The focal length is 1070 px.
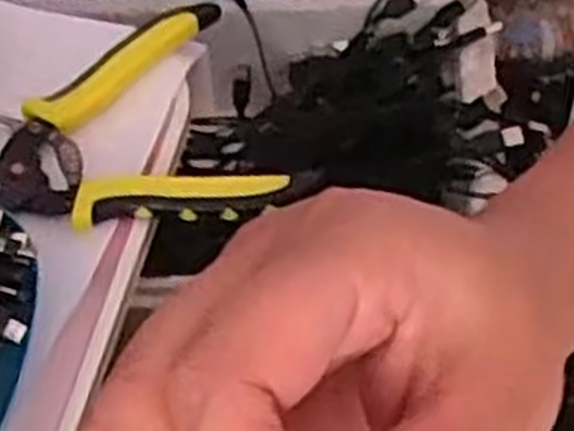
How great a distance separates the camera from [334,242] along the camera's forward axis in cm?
19.5

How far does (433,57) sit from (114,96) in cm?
37.1

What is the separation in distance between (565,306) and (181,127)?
27.4cm

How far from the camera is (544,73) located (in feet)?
2.973

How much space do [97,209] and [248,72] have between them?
0.431 metres

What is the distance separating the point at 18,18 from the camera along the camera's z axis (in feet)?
1.692

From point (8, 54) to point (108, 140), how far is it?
72mm

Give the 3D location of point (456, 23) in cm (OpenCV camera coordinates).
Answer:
(12.2, -13.7, 80.0)

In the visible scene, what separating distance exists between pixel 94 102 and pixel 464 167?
0.313 m

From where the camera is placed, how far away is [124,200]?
1.455 ft

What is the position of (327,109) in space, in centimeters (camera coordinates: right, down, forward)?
(2.8, -7.3, 76.6)

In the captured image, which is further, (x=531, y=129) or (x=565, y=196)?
(x=531, y=129)

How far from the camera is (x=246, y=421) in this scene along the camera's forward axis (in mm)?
175

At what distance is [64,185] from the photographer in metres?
0.453

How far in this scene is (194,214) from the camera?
0.445 metres

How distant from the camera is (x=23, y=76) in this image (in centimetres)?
49.6

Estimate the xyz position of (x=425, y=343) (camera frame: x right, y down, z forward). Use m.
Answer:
(0.027, 0.025, 0.208)

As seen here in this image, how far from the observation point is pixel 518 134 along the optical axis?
2.354 ft

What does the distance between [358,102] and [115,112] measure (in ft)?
1.054

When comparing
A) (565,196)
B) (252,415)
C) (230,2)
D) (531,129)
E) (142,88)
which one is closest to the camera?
(252,415)

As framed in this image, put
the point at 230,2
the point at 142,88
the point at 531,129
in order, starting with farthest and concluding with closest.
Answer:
the point at 230,2 → the point at 531,129 → the point at 142,88

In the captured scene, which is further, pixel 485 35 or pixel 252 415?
pixel 485 35

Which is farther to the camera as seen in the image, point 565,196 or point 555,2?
point 555,2
